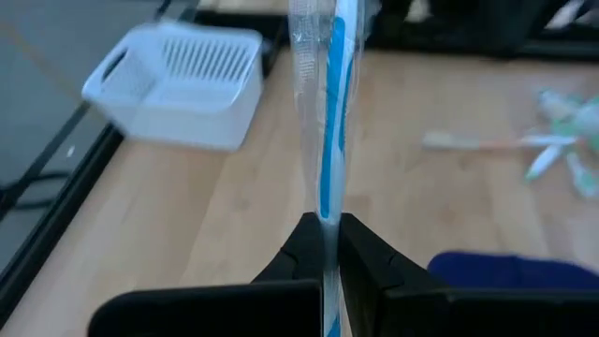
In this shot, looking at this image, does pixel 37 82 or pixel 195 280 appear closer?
pixel 195 280

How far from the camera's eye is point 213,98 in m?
0.457

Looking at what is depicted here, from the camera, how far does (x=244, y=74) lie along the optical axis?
1.175ft

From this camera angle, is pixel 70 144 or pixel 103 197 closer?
pixel 103 197

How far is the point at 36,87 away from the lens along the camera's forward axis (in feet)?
5.873

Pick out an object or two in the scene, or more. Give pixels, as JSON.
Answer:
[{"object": "clamped blue-and-white toothbrush", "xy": [328, 112]}]

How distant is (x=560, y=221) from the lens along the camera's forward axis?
12.95 inches

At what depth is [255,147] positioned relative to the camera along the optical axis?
0.404 metres

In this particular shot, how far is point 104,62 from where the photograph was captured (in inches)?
15.14

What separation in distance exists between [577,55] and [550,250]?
34.3 cm

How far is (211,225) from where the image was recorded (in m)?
0.346

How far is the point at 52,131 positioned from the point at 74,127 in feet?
0.324

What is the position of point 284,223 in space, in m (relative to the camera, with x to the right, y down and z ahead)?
(-0.020, 0.059, 0.343)

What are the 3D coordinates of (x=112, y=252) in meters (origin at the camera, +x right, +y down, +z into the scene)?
(-0.210, 0.090, 0.333)

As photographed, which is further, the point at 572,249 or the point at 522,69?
the point at 522,69

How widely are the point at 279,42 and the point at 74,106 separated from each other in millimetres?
1728

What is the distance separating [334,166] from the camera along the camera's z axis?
0.104 meters

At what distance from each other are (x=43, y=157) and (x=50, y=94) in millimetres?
502
